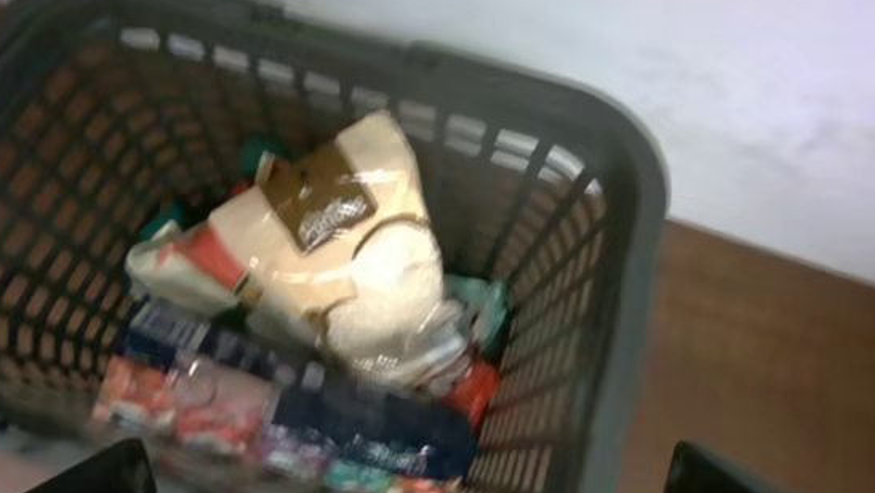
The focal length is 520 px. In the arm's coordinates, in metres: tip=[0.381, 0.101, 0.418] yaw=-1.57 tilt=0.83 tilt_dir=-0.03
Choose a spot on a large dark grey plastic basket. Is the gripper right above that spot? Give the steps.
Large dark grey plastic basket: at (93, 119)
Where the gripper would land: (396, 488)
Offset right in the picture ≈ -0.243 m
Offset up in the picture ≈ 0.263 m
Picture right, in the arm's axes = (cos(yaw), sin(yaw)) = (cos(-1.57), sin(-1.57)) = (0.001, -1.000)
Picture up, in the arm's axes = (-sin(yaw), cos(yaw)) = (1.000, 0.001)
Move = offset right * picture right + offset up * picture up = -0.243 * (0.001, -1.000) + 0.263 * (1.000, 0.001) = (0.263, 0.243) m
Target = tip + move = (0.381, 0.101) + (0.263, 0.243) = (0.644, 0.344) m
Length of the move = sqrt(0.263^2 + 0.243^2) = 0.358 m
Lined up (within 0.02 m)? 0.358 >= 0.02, so no
